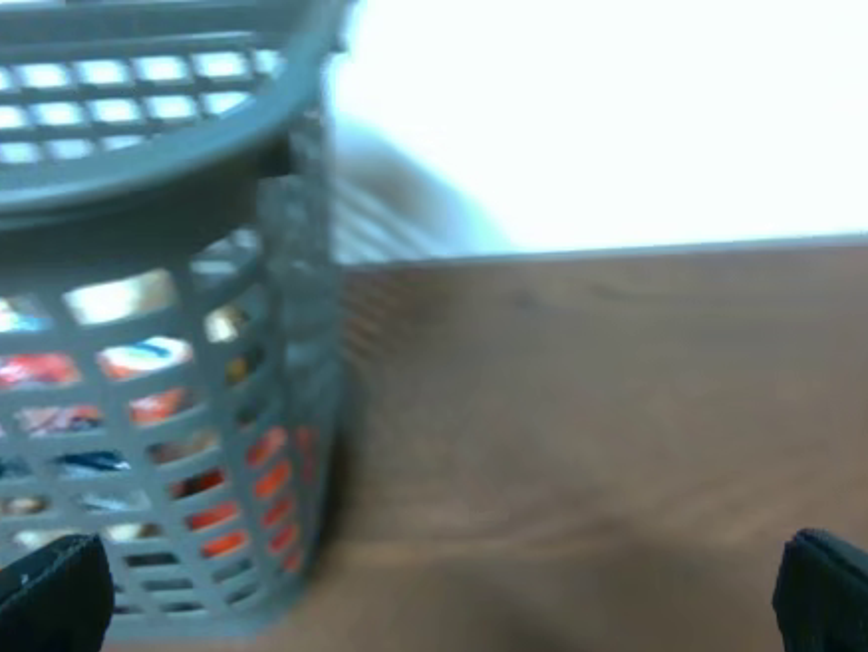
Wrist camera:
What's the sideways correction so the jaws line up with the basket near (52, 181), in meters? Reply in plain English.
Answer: The horizontal offset in the image from the tool tip to the basket near (52, 181) is 0.086 m left.
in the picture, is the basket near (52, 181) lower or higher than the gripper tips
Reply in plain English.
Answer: In the picture, the basket near (52, 181) appears higher than the gripper tips.
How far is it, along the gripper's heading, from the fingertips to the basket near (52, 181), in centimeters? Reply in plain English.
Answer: The remaining forward travel before the fingers are even with the basket near (52, 181) is 7.1 cm.
